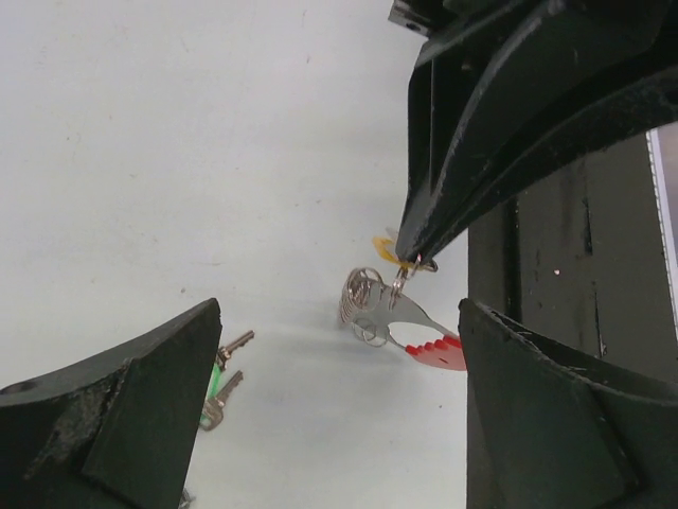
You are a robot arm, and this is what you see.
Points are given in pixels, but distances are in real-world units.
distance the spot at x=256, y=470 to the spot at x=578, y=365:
29.6 cm
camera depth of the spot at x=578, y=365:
8.8 cm
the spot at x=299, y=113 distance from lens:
41.4 cm
